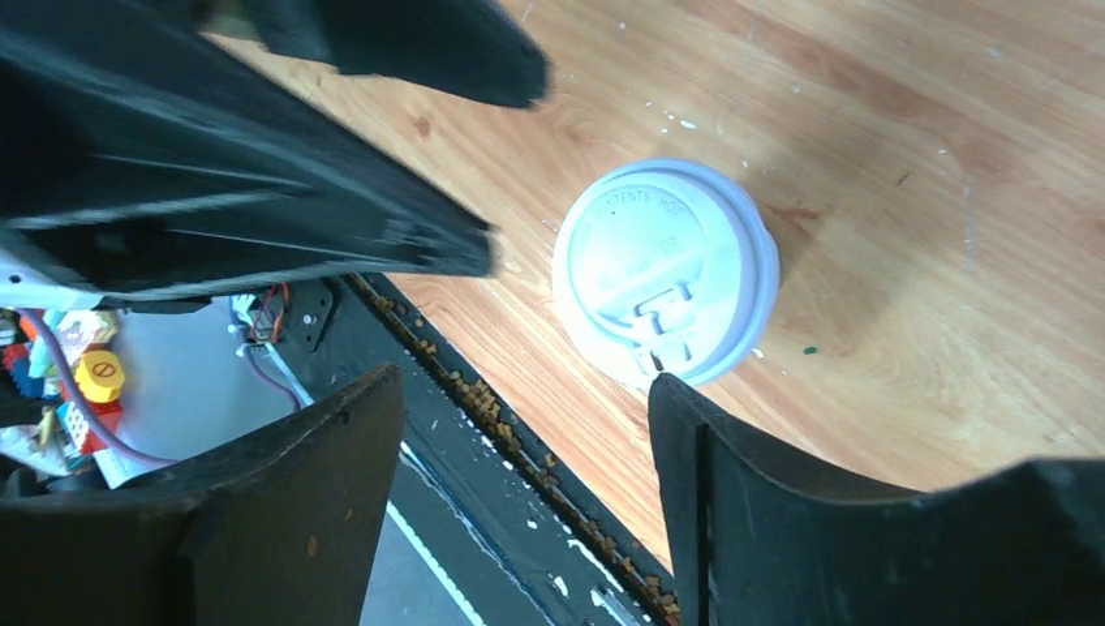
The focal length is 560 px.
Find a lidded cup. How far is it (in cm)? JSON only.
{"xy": [665, 268], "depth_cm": 20.5}
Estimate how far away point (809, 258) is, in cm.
27.0
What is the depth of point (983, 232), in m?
0.232
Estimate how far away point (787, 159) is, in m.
0.271
